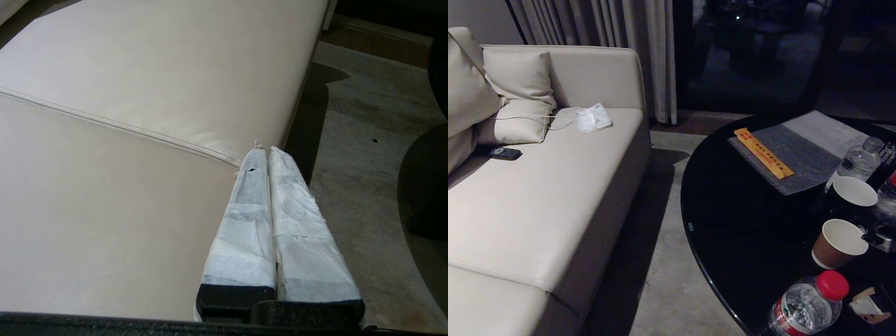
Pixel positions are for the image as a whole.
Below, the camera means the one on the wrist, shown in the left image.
From the lens, the beige sofa at column 102, row 140 is about 401 mm away.
Between the spot at pixel column 106, row 95 and the beige sofa at column 102, row 140, the distance is 90 mm.
Measured from the camera, the spot at pixel column 127, row 269 is 293 mm away.
The spot at pixel column 106, row 95 sits 454 mm from the camera.
